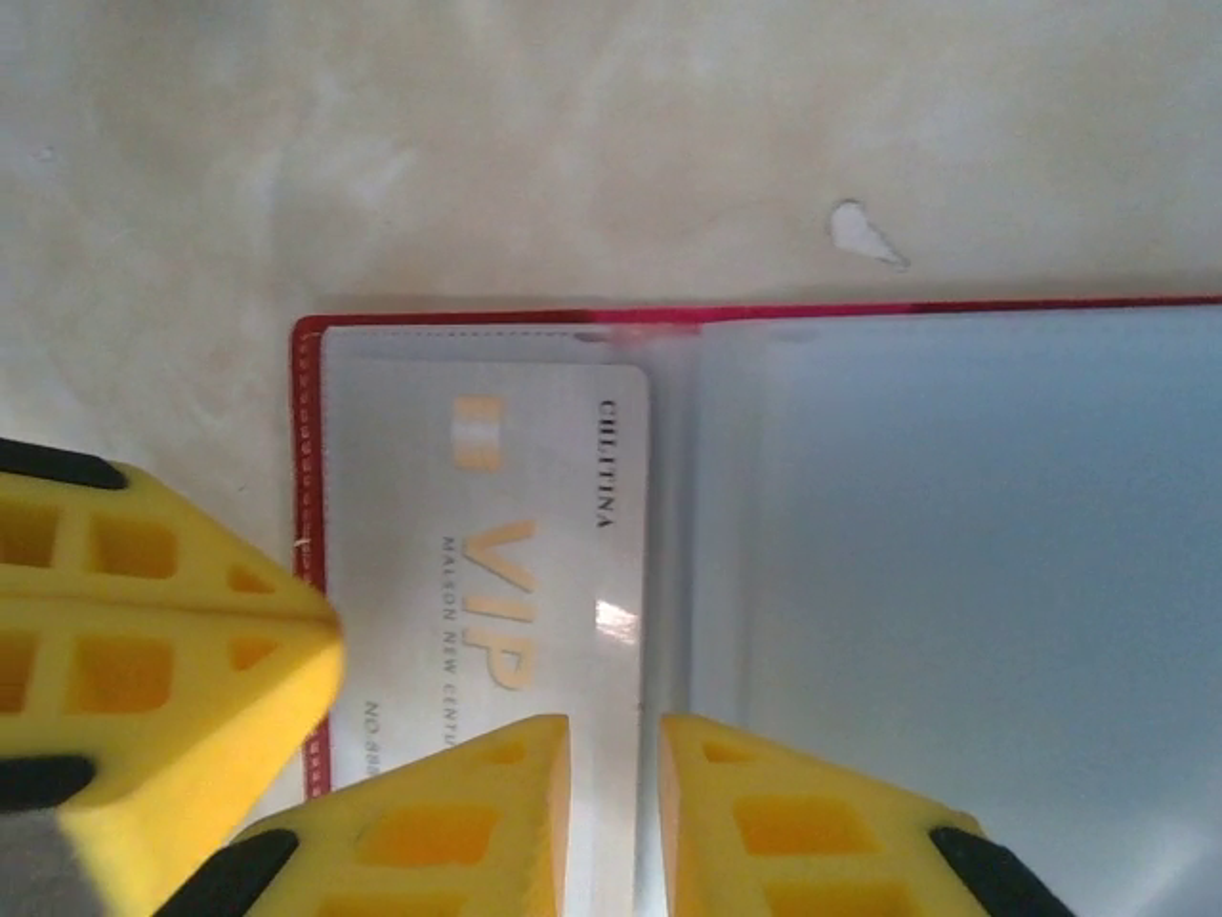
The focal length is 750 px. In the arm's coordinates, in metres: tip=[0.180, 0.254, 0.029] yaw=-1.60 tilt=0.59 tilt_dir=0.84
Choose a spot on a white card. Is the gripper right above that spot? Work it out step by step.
White card: pixel (485, 482)
Spot straight below the gripper: (677, 695)
Error right in the picture ≈ -0.028 m
Error up in the picture ≈ 0.031 m
Picture right, in the arm's axes = (cos(yaw), sin(yaw)) = (cos(-1.60), sin(-1.60)) = (-0.029, -1.000)
Picture up, in the arm's axes = (-sin(yaw), cos(yaw)) = (1.000, -0.029)
Move = error right × picture right + error up × picture up = -0.028 × (-0.029, -1.000) + 0.031 × (1.000, -0.029) = (0.032, 0.027) m
Goal = tip + move = (0.180, 0.254) + (0.032, 0.027) = (0.212, 0.281) m
Distance to move = √(0.032² + 0.027²) = 0.042 m
Lined up (within 0.02 m)? 0.042 ≥ 0.02, so no
